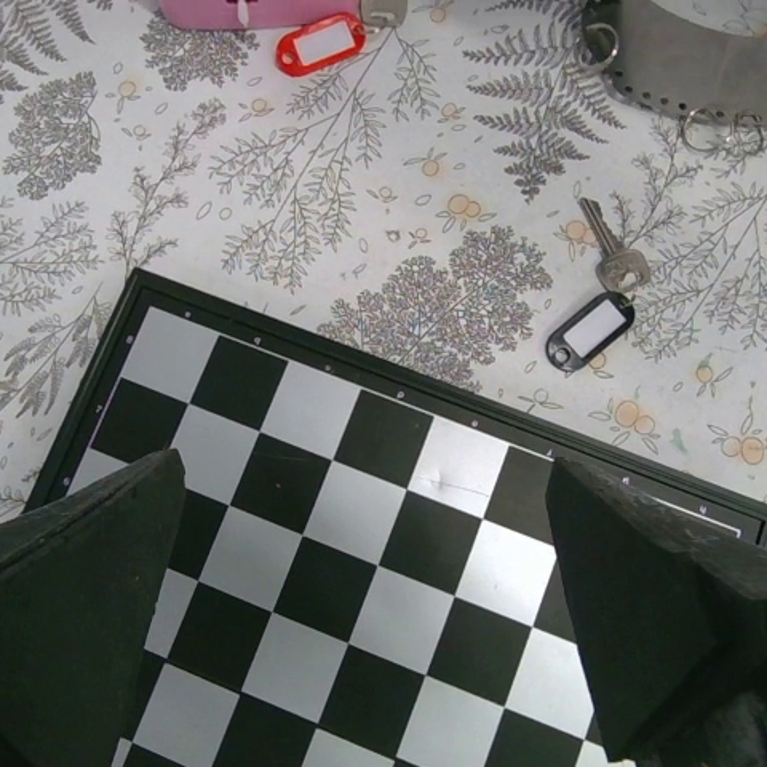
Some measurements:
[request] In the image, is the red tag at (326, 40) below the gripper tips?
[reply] no
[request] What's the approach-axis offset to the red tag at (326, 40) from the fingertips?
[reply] 29.1 centimetres
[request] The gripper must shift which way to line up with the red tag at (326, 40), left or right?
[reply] left
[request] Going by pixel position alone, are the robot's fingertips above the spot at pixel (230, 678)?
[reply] yes
